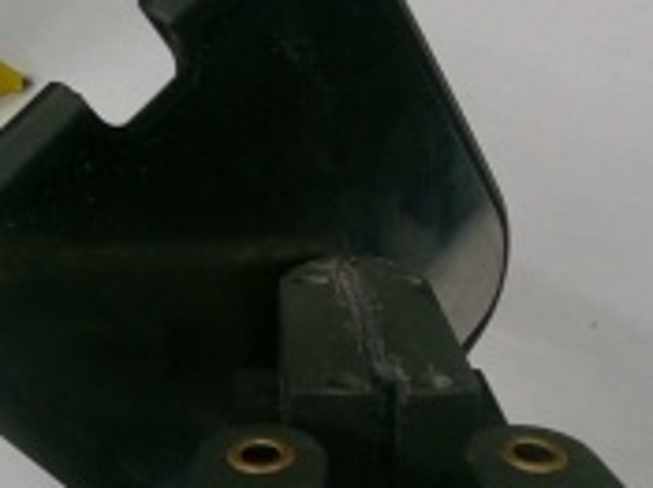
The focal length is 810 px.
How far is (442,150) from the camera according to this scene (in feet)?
0.438

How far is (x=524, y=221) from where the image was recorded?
253 mm

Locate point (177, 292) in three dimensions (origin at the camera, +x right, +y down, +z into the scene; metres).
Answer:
(-0.019, 0.006, 0.100)

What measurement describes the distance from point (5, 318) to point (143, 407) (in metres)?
0.024

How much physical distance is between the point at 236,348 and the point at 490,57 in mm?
214

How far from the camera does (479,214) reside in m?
0.151

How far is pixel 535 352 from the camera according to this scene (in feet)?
0.742

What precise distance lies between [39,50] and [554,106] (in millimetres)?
228

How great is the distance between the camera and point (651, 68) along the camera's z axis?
27.7cm

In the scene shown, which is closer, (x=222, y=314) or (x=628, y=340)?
(x=222, y=314)

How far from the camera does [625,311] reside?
8.97 inches

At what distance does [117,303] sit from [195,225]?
1.3cm

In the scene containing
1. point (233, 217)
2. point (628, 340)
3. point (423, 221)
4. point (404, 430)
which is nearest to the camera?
point (404, 430)

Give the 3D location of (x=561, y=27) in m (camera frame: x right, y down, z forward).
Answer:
(0.083, -0.077, 0.298)

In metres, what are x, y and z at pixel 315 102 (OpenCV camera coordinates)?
(-0.002, -0.018, 0.106)

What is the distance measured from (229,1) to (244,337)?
4.5 cm

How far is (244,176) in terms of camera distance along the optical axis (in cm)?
10.2

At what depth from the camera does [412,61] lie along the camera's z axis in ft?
0.386

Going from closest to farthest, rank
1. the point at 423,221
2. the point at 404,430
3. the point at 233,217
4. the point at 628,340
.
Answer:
the point at 404,430
the point at 233,217
the point at 423,221
the point at 628,340

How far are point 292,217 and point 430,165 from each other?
31mm

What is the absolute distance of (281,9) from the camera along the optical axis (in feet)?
0.317
